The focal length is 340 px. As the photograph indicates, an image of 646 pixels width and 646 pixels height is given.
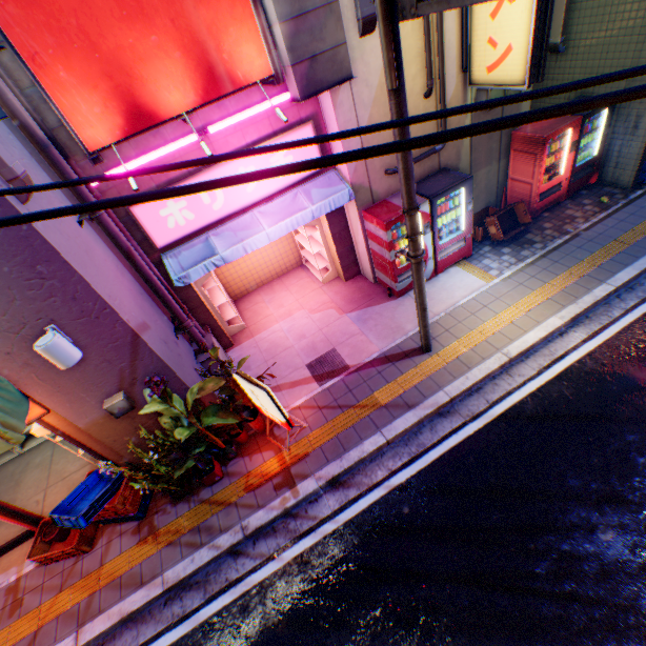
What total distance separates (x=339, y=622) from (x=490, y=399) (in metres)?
4.10

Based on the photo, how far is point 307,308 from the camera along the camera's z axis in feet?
29.2

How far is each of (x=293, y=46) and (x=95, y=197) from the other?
381 cm

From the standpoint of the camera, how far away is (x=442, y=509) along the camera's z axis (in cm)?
506

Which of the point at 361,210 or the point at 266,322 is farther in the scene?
the point at 266,322

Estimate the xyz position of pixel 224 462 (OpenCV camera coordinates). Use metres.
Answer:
(-1.87, 2.64, 6.42)

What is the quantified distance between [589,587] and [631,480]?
5.19ft

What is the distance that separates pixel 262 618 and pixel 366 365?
4.35m

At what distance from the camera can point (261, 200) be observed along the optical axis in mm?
6808

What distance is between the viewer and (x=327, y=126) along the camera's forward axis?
21.7 feet

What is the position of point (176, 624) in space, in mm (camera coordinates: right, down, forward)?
(-2165, 4446, 5020)

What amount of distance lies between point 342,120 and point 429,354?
15.7 feet

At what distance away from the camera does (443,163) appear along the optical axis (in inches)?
306

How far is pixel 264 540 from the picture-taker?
546cm

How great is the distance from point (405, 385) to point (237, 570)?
162 inches

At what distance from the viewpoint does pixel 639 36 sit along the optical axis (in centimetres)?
702

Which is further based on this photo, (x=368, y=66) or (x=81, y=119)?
(x=368, y=66)

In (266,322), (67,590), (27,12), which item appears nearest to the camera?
(27,12)

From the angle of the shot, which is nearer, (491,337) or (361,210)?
(491,337)

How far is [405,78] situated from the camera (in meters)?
6.35

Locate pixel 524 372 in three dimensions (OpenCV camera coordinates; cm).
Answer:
(370, 91, 618)

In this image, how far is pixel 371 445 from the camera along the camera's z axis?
5.84 meters

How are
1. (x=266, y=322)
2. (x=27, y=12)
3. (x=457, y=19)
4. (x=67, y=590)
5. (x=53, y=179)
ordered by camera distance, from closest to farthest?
1. (x=27, y=12)
2. (x=53, y=179)
3. (x=67, y=590)
4. (x=457, y=19)
5. (x=266, y=322)
